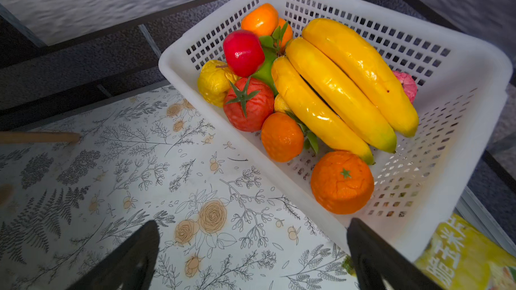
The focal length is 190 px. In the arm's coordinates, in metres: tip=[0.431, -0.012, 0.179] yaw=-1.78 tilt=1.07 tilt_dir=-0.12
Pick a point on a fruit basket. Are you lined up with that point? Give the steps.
Fruit basket: at (358, 6)
Where the gripper would land if lowered straight down: (273, 248)
Error right in the image: about 0.145 m
Error up in the image: about 0.271 m
Image right, in the arm's axes = (cos(yaw), sin(yaw)) = (cos(-1.78), sin(-1.78)) = (-0.208, -0.978)
Image up, in the arm's axes = (-sin(yaw), cos(yaw)) = (0.978, -0.208)
Move = error right * image right + error up * image up = 0.145 * (-0.208, -0.978) + 0.271 * (0.978, -0.208) = (0.235, -0.198) m
Target = tip + move = (0.431, -0.012) + (0.235, -0.198) = (0.666, -0.210) m
Length of the move = sqrt(0.235^2 + (-0.198)^2) = 0.307 m
Lined up (within 0.02 m)? 0.307 >= 0.02, so no
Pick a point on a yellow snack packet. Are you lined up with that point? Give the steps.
Yellow snack packet: at (470, 259)
Where the gripper would land if lowered straight down: (273, 248)
Error right in the image: about 0.169 m
Error up in the image: about -0.010 m
Image right, in the arm's axes = (cos(yaw), sin(yaw)) = (cos(-1.78), sin(-1.78)) = (-0.208, -0.978)
Image up, in the arm's axes = (-sin(yaw), cos(yaw)) = (0.978, -0.208)
Move = error right * image right + error up * image up = 0.169 * (-0.208, -0.978) + (-0.010) * (0.978, -0.208) = (-0.045, -0.163) m
Target = tip + move = (0.431, -0.012) + (-0.045, -0.163) = (0.386, -0.175) m
Length of the move = sqrt((-0.045)^2 + (-0.163)^2) = 0.169 m
Lined up (within 0.02 m)? 0.169 >= 0.02, so no
